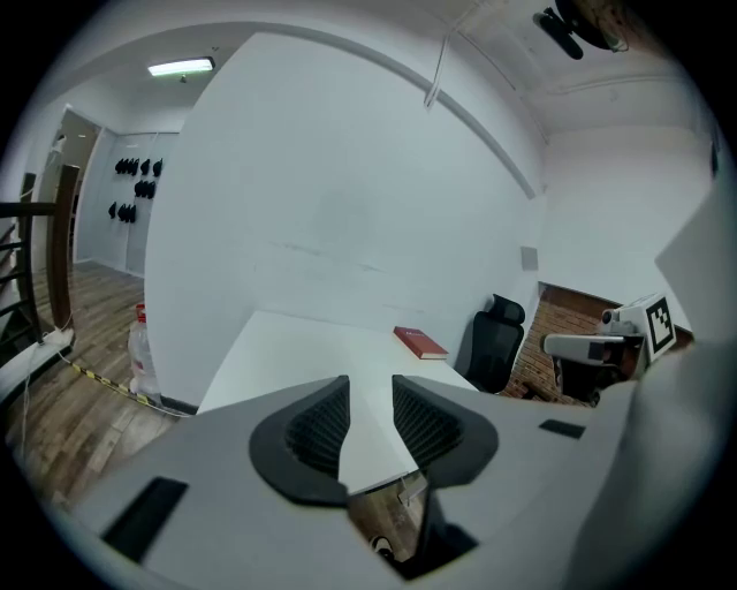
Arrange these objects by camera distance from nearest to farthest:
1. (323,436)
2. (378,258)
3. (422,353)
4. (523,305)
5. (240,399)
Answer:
(323,436) → (240,399) → (422,353) → (378,258) → (523,305)

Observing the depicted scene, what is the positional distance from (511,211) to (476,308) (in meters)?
0.787

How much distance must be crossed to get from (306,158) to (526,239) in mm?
1708

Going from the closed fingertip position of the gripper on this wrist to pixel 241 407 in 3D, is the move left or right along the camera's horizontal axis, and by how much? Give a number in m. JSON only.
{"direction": "left", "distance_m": 0.068}

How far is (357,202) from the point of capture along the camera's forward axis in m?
0.657

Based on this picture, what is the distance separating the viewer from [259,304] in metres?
0.629

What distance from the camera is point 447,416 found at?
0.063 meters

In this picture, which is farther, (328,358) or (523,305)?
(523,305)

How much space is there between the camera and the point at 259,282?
0.609 metres

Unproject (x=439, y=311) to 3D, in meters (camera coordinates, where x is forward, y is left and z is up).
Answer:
(0.962, -0.407, -0.099)

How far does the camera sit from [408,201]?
0.726 metres

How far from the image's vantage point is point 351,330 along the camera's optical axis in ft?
2.484

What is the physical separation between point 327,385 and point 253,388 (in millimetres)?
321

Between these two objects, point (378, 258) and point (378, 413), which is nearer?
point (378, 413)

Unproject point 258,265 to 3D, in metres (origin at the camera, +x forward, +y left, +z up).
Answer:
(0.593, 0.420, 0.111)

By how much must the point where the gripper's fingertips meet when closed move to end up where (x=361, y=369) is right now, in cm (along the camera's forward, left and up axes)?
(38.3, 3.1, -16.9)

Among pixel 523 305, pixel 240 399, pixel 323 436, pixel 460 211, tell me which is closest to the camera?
pixel 323 436

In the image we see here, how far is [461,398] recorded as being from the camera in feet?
0.241

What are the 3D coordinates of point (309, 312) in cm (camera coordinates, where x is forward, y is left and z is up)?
(70.8, 25.1, -7.7)

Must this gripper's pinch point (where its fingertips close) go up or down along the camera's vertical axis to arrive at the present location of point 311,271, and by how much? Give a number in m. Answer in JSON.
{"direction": "up", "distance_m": 0.146}

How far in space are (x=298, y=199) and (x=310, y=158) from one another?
174 millimetres

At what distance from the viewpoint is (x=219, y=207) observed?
484 millimetres

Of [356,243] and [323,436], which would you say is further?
[356,243]

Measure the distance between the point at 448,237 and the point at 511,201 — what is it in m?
0.760

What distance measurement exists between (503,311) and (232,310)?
1578 millimetres

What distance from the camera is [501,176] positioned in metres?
0.894

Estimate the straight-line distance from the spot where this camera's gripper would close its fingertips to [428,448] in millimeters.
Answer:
53
